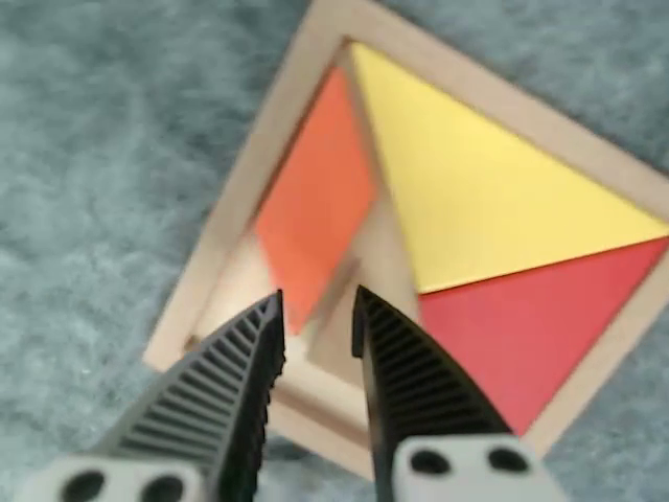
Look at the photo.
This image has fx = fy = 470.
<question>Calculate the distance from the large yellow triangle near (490, 198) to the square wooden tray near (256, 174). Round it.</question>
<answer>~6 cm</answer>
<question>If I'm looking through this camera, how far away is the square wooden tray near (256, 174)? Round it.</question>
<answer>~13 cm</answer>
<question>For this photo, is point (70, 423) or the large red triangle near (533, 335) closer to the camera?</question>
<answer>the large red triangle near (533, 335)</answer>
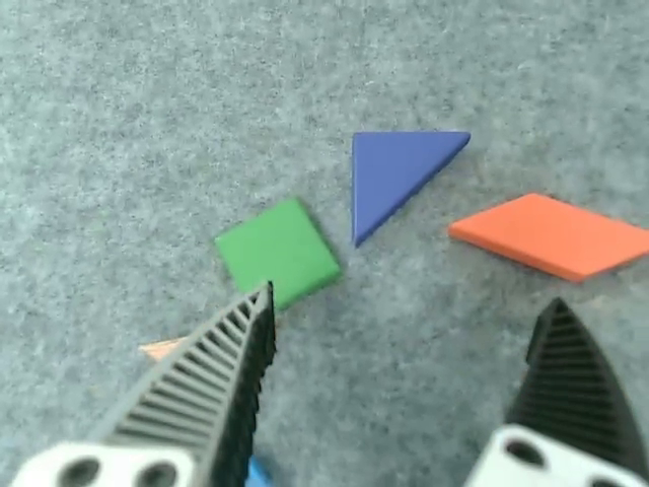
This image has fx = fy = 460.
<question>Calculate the distance from the blue triangle near (395, 172) to point (607, 379). Round it.</question>
<answer>~10 cm</answer>
<question>If I'm looking through this camera, how far away is point (331, 124)? Round it.</question>
<answer>~19 cm</answer>
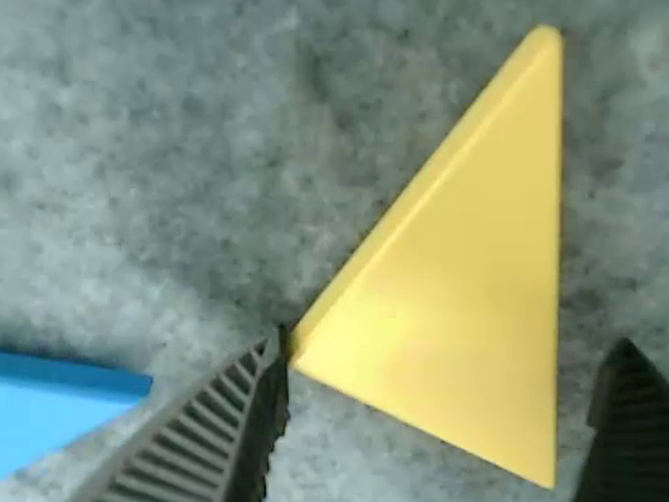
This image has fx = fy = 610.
<question>Calculate the distance from the light blue triangle near (23, 404) to the yellow triangle near (461, 302). Round it.</question>
<answer>~7 cm</answer>
<question>If I'm looking through this camera, how far away is point (580, 41)? Round it.</question>
<answer>~9 cm</answer>
